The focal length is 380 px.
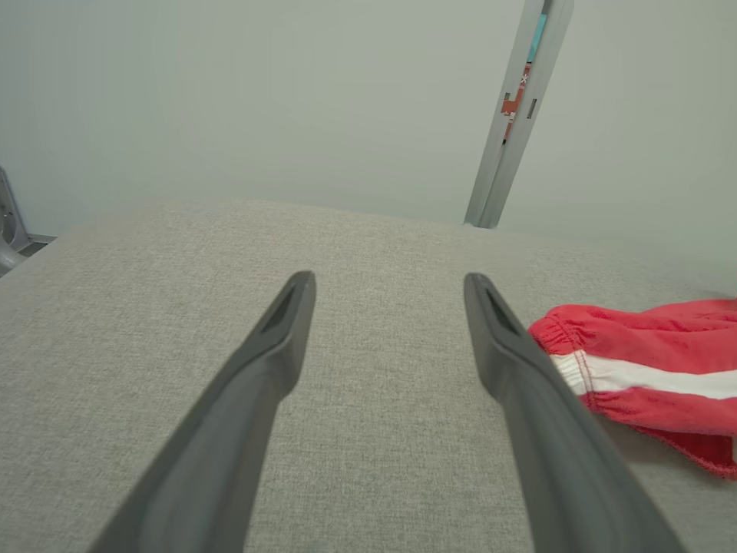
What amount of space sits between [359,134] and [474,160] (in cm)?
22.9

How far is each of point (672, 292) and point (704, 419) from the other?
25.3 centimetres

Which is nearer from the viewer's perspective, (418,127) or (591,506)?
(591,506)

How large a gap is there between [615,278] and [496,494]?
303 millimetres

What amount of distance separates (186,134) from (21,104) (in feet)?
1.038

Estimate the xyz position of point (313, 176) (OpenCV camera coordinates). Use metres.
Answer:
(-0.109, -0.202, 0.746)

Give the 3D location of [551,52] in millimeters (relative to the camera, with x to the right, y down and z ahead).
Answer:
(313, -383, 611)

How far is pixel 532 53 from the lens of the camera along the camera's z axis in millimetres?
618

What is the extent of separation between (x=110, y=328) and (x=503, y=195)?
2.313 ft

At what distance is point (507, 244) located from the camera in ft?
1.416

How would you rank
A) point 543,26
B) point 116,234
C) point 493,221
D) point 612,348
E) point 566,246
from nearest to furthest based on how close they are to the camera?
1. point 612,348
2. point 116,234
3. point 566,246
4. point 543,26
5. point 493,221

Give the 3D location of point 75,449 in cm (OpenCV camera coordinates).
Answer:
(-14.8, 8.8, 18.9)

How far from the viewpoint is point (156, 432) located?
201mm

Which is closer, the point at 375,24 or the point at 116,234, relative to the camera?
the point at 116,234

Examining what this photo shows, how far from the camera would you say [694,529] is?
19.1cm

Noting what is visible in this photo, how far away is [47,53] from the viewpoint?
0.632 metres

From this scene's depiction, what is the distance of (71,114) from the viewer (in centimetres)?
69.1

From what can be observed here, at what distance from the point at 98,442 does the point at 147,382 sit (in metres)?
0.040

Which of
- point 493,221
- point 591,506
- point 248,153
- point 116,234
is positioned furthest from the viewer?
point 493,221

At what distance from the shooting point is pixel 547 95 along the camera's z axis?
648 millimetres

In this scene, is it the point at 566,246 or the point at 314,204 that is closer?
the point at 566,246

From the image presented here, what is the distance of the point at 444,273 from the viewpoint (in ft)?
1.160

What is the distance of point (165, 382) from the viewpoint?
0.743 ft
